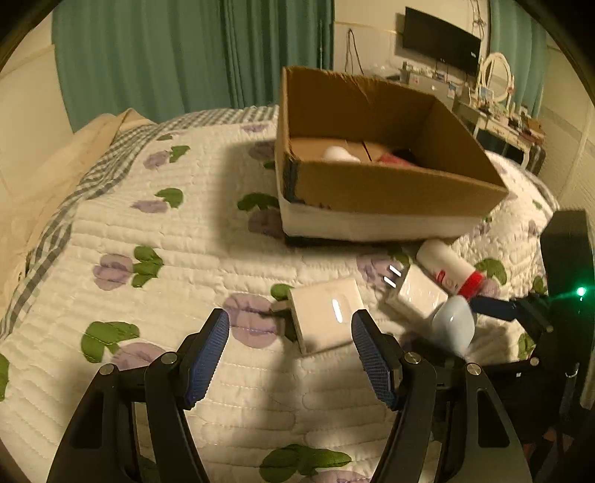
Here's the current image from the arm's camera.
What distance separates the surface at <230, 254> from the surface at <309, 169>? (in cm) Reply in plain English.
The direct distance between the surface at <230, 254> and the surface at <309, 169> works out to 10.6 cm.
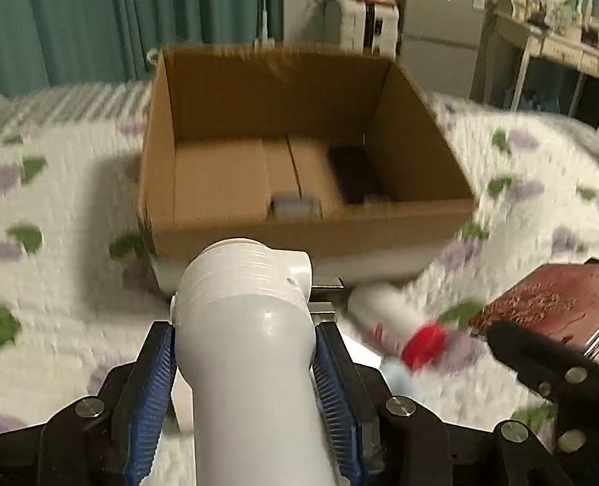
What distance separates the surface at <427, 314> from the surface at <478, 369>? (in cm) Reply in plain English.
The direct distance between the surface at <427, 314> and the surface at <478, 369> works out to 6.6 cm.
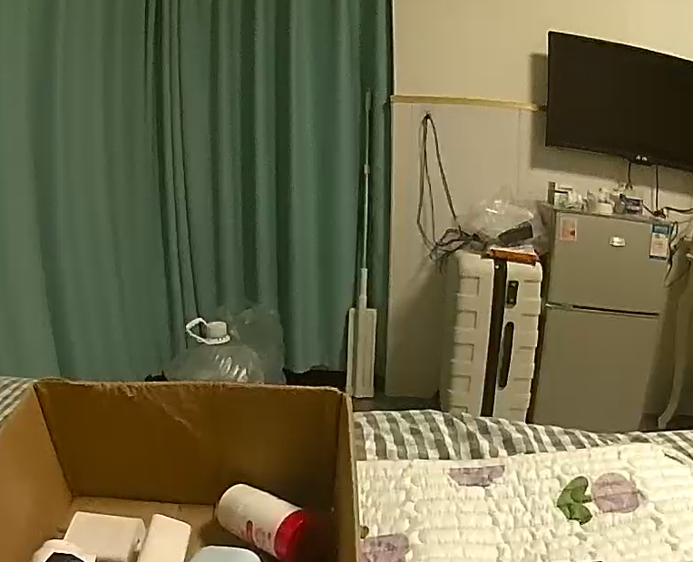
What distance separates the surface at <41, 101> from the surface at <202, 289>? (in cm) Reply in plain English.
The direct distance between the surface at <41, 101> and the surface at <202, 289> works out to 111.4 cm.
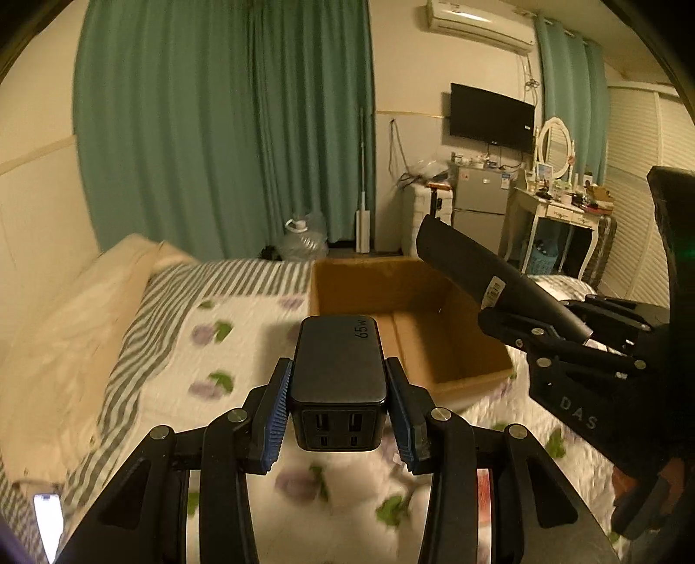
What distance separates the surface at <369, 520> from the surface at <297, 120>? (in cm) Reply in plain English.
The direct distance between the surface at <369, 520> and the surface at <297, 120> works out to 230.6 cm.
